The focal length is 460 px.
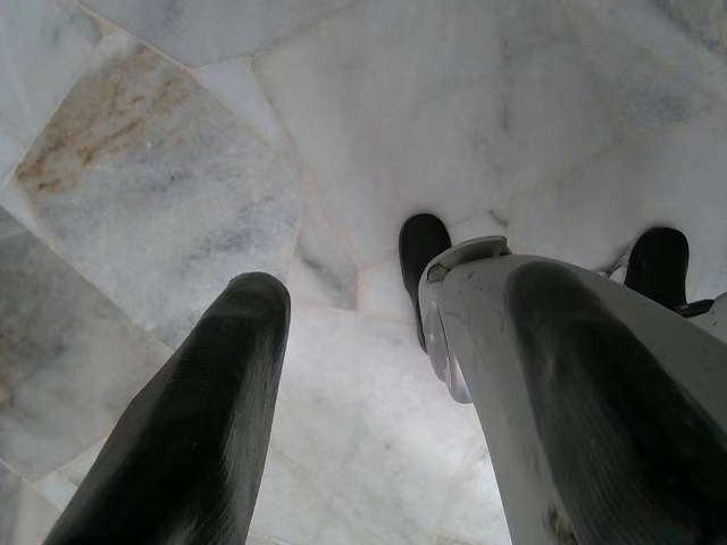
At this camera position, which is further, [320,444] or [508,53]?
[320,444]

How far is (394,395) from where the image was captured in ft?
2.110

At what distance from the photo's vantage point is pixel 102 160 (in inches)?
24.47

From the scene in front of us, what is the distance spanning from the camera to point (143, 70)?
1.973 ft

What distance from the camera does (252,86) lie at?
1.961 feet

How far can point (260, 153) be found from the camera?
61.0cm

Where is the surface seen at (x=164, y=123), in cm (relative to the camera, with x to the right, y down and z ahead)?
(-26.6, -19.4, 61.0)

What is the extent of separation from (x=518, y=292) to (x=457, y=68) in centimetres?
56.5

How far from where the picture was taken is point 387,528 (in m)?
0.670

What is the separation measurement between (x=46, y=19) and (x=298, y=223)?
16.28 inches

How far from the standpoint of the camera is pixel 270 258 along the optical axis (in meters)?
0.629

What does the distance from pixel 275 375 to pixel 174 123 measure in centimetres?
60.7

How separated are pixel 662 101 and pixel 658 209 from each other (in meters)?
0.134

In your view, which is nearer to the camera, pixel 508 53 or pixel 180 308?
pixel 508 53

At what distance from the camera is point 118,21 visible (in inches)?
23.37

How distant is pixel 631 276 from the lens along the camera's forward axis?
0.602 metres

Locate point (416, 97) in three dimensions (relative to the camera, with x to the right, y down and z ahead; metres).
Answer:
(0.064, -0.222, 0.593)

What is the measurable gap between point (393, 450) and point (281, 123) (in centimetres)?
47.1

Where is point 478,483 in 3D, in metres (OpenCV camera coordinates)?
(0.158, 0.299, 0.653)

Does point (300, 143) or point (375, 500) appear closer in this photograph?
point (300, 143)

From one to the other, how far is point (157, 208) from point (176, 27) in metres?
0.232
